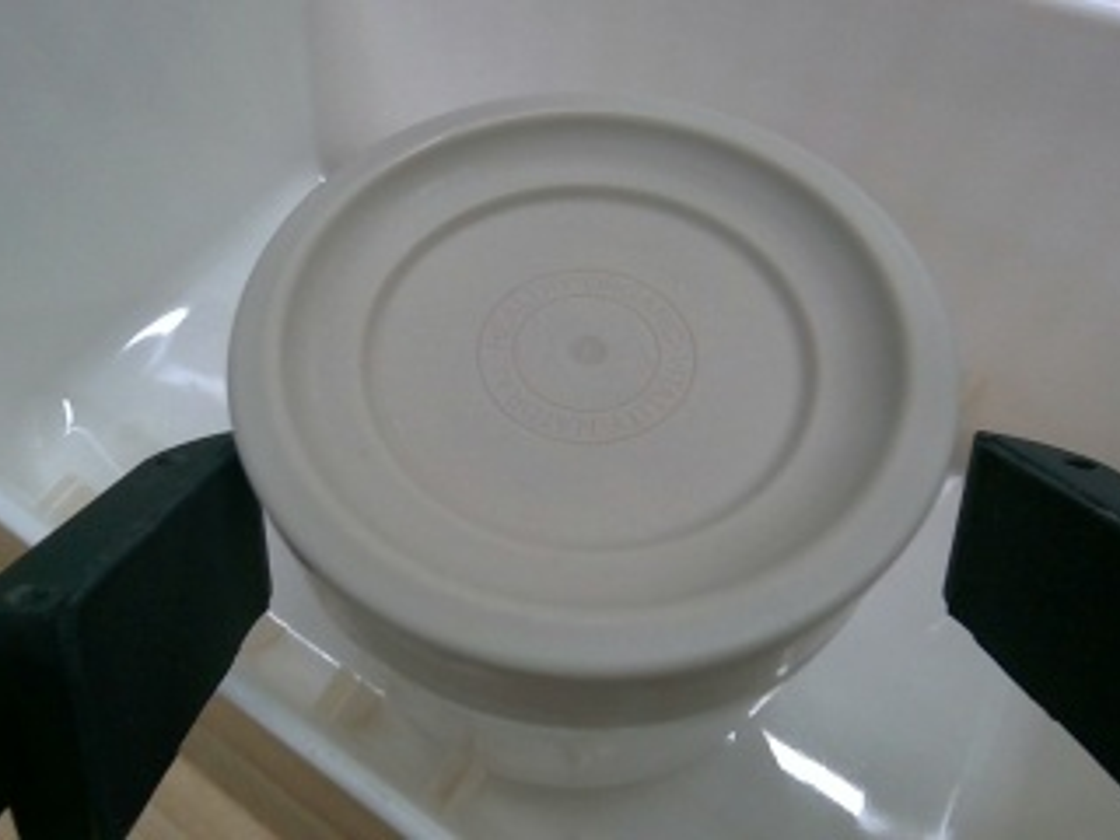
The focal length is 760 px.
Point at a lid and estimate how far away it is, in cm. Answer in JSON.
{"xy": [593, 376], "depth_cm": 8.8}
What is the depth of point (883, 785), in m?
0.139
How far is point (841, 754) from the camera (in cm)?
14.2
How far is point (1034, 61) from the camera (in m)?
0.123
